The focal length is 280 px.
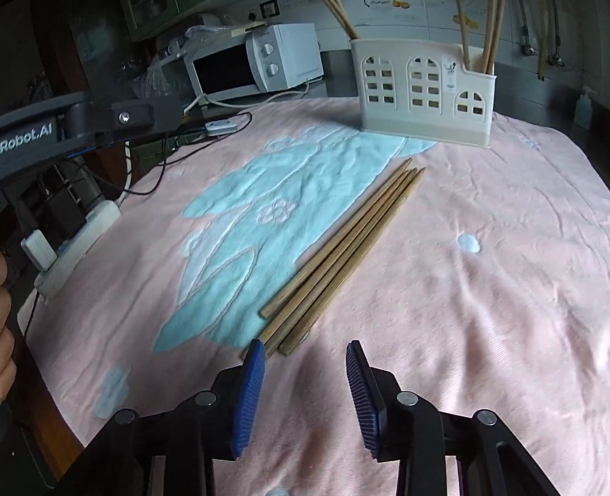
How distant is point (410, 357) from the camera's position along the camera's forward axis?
13.5 centimetres

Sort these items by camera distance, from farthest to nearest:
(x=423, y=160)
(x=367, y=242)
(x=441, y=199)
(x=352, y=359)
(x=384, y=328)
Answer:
(x=423, y=160)
(x=441, y=199)
(x=367, y=242)
(x=384, y=328)
(x=352, y=359)

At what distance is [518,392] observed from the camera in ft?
0.33

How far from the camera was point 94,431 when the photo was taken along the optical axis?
12.0 cm

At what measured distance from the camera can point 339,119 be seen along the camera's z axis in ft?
1.46

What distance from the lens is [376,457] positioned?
61 mm

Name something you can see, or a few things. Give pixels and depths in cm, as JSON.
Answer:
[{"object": "chopsticks", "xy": [344, 256], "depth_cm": 19.6}, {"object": "holder", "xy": [427, 97], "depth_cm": 30.1}]

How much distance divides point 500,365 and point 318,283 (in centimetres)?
12.8

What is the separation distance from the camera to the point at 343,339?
0.500ft

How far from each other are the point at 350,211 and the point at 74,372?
28.9 centimetres

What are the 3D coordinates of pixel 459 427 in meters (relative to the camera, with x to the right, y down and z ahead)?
(0.048, 0.053, 0.061)

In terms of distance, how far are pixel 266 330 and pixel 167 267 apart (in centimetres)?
12.8

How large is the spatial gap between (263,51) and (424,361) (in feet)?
3.09

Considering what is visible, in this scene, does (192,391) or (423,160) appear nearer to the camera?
(192,391)

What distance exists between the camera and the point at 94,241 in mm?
308

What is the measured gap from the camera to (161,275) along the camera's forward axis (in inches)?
8.85

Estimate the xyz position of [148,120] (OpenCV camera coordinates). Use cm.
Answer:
(-7.2, -6.2, 10.4)

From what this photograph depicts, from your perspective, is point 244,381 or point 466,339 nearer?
point 244,381
